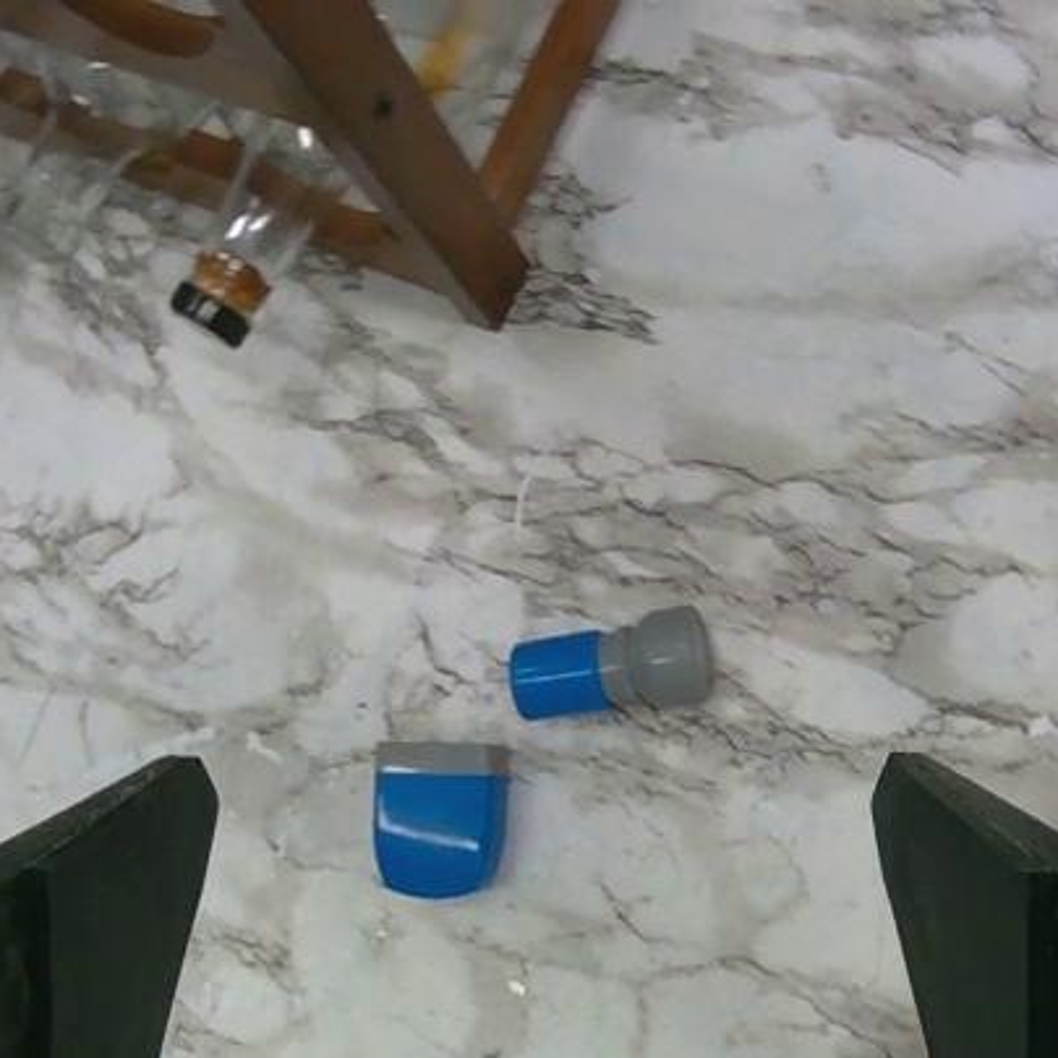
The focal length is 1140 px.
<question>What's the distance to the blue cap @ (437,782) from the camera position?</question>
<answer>38.3 cm</answer>
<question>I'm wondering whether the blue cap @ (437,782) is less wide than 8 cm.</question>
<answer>yes</answer>
